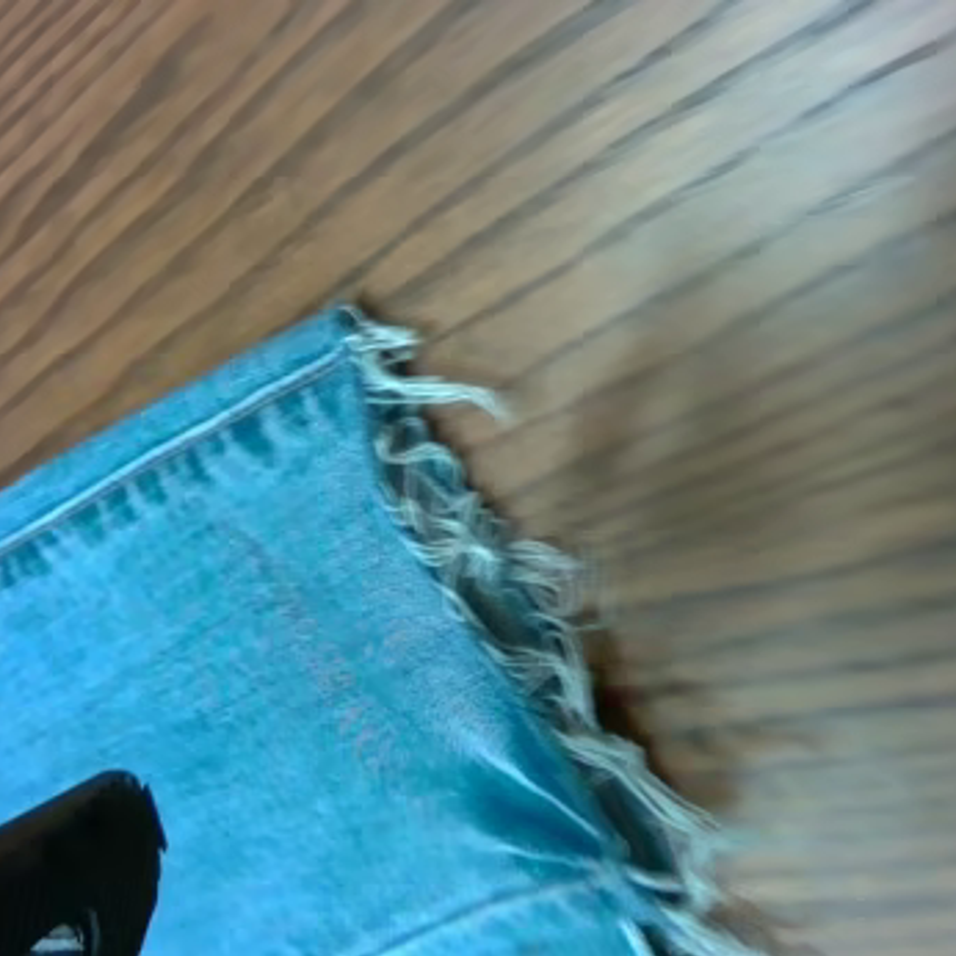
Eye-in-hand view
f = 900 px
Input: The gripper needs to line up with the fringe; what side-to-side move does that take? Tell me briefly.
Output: 1.4 cm left, roughly.
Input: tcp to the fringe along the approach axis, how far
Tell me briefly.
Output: Still 7.6 cm.
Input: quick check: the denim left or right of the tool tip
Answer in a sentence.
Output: Pretty sure it's left.
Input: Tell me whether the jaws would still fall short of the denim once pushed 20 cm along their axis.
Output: Nope.
